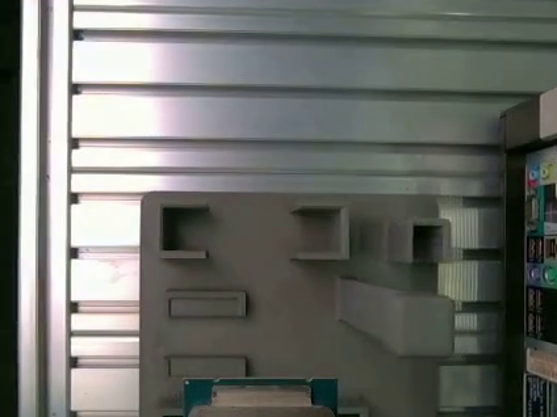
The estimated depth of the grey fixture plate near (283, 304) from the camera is 37.5 cm.
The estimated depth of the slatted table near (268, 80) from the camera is 39.0 cm.
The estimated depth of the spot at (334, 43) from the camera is 39.9 cm.
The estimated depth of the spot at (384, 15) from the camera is 40.6 cm.
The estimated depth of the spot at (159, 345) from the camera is 36.0 cm.
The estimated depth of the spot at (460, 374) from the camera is 39.7 cm.
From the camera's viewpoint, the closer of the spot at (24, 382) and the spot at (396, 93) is the spot at (24, 382).
